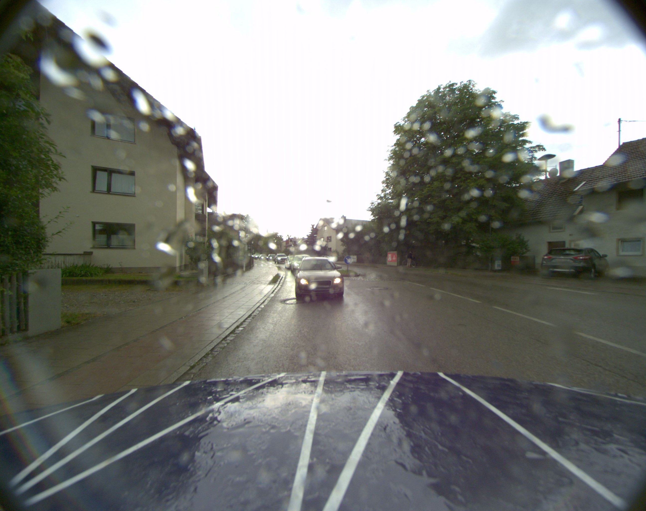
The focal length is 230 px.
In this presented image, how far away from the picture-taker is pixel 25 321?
12.7 feet

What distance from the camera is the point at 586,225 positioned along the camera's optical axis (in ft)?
46.8

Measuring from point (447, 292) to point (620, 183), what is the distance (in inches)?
509

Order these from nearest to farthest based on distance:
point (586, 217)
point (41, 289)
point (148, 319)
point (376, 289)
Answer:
point (41, 289)
point (148, 319)
point (376, 289)
point (586, 217)

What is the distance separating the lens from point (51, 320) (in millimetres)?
4249

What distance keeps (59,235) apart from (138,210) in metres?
10.3

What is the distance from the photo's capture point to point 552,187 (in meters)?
18.7

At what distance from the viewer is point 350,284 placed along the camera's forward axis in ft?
39.3

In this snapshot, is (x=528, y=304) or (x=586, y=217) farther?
(x=586, y=217)

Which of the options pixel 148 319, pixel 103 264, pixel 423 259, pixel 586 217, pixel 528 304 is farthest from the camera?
pixel 423 259

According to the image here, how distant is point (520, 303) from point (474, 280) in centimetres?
598

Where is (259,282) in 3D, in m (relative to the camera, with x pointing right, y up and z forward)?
(-3.64, -1.37, 12.70)

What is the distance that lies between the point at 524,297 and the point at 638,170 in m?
13.2

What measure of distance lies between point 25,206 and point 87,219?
407 inches

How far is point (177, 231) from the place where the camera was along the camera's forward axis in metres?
13.9

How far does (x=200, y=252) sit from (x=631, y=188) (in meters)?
26.0

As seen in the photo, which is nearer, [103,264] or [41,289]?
[41,289]

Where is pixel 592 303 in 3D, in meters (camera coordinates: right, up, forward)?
(7.84, -1.33, 6.64)

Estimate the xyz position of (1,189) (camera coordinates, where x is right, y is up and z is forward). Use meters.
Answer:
(-4.96, 1.06, 3.48)

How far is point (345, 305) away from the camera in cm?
742

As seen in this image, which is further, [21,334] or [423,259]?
[423,259]

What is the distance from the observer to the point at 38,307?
4.07 metres

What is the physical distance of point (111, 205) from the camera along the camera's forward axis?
40.0ft
